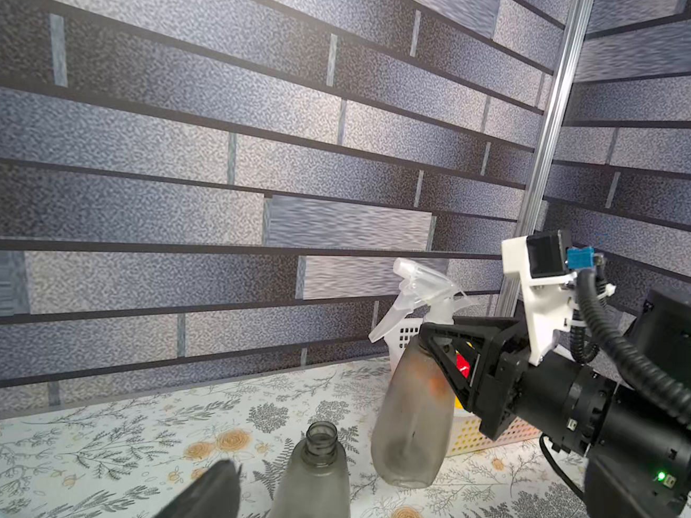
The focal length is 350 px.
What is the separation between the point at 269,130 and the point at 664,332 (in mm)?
558

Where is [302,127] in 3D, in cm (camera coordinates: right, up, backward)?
(-6.5, 20.1, -61.0)

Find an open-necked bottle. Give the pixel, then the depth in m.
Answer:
(307,505), 0.288 m

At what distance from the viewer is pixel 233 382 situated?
0.62 meters

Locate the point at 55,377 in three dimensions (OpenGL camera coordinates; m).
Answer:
(-0.392, -0.155, -0.564)

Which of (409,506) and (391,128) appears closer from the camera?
(409,506)

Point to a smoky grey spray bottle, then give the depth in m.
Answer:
(405, 422), 0.321 m

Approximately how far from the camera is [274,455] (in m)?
0.48

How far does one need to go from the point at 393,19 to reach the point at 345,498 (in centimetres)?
66.7

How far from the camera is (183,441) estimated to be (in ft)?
1.62

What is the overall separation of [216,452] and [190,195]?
33.6cm

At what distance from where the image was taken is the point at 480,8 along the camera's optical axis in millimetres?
679

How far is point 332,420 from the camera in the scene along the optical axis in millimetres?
548

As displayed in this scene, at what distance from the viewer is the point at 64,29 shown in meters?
0.48

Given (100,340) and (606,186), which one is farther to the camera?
(606,186)

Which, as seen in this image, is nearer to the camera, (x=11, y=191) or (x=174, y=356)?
(x=11, y=191)

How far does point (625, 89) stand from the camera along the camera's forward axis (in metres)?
0.66

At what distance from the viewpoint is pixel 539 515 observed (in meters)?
0.41

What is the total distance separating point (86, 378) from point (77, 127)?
0.32 metres
